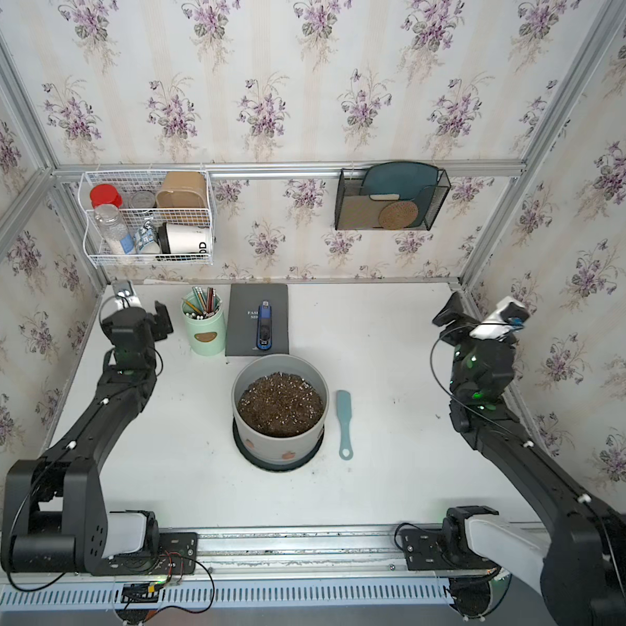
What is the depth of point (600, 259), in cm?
80.9
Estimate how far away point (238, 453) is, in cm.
85.7
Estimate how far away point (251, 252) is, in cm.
119.1
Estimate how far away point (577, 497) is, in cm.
44.7
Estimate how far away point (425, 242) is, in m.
1.172
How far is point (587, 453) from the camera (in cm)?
81.4
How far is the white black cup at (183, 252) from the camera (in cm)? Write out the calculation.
Physical span ≈ 11.6 cm
Edges: (159, 252), (207, 252)
Span in pixels = 207 − 159 = 48 px
Focal length ≈ 380 px
Distance = focal length × physical span ÷ span in pixels = 380 × 11.6 ÷ 48 = 91.8 cm
